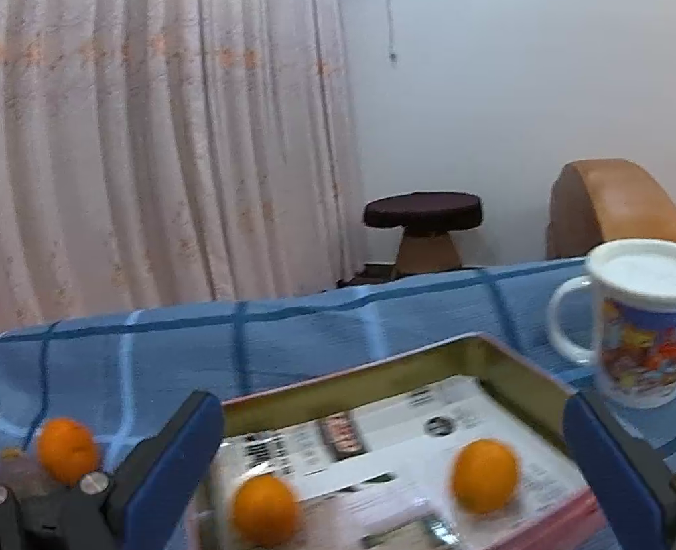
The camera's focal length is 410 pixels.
Point to a lidded printed mug. If it isn't there, say 'can't see it'. -> [648, 323]
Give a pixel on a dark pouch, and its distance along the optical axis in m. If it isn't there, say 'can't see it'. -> can't see it
Where along the depth axis is the spot at pixel [531, 171], counting from the camera? (in m) -> Approx. 2.15 m
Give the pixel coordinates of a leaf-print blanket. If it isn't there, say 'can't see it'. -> can't see it
